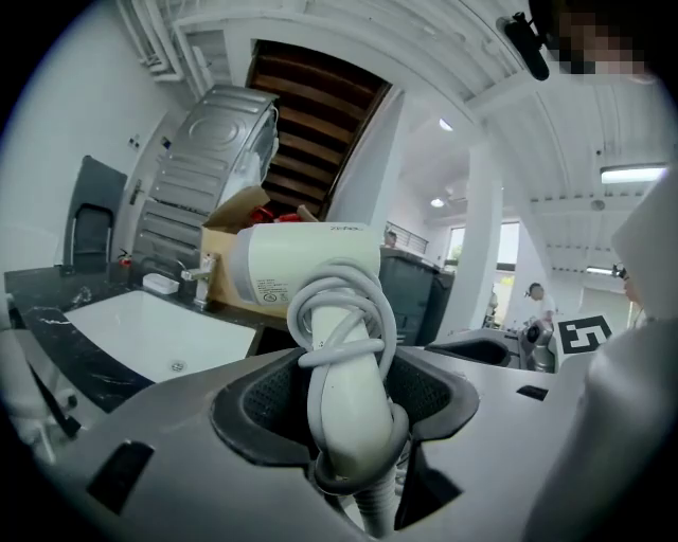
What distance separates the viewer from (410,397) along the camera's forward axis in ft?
0.21

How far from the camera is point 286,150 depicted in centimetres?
159.7

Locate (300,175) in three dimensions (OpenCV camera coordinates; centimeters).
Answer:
(-57.6, -125.3, 189.7)

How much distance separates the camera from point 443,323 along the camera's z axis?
3.671 feet

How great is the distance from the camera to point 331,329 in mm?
82

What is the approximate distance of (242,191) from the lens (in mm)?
462

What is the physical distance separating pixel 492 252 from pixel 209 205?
1.84 meters

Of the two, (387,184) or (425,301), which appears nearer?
(387,184)

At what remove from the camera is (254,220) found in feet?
2.70

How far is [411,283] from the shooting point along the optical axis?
1.11m

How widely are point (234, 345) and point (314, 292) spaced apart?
0.39 m

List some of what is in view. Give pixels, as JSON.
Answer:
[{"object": "white cord", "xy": [339, 308]}]

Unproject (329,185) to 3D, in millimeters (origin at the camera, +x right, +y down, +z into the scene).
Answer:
(-187, -1123, 1985)

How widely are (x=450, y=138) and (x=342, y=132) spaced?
1300 millimetres

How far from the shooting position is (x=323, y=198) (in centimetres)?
214.7

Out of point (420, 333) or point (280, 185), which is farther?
point (280, 185)

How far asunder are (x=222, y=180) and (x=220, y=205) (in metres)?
0.39

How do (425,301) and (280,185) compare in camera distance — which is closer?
(425,301)
